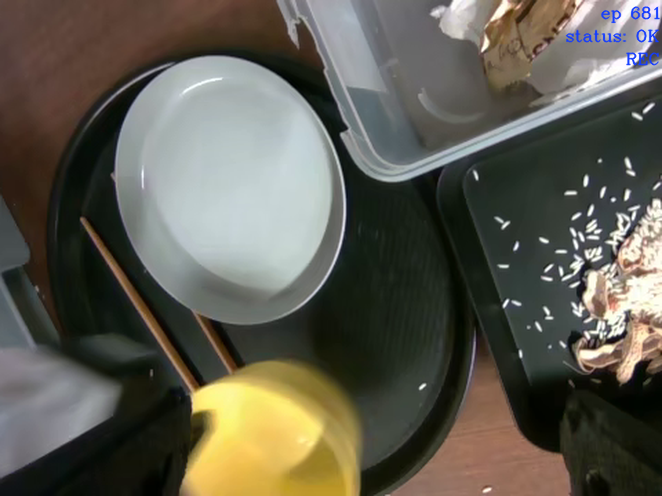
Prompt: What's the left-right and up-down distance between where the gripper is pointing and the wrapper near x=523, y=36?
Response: 76 millimetres right; 75 millimetres up.

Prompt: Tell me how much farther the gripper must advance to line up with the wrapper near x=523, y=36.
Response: 184 millimetres.

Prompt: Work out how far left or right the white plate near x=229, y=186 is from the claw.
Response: 108 millimetres left.

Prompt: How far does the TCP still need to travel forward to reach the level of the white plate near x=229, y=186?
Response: 246 millimetres.

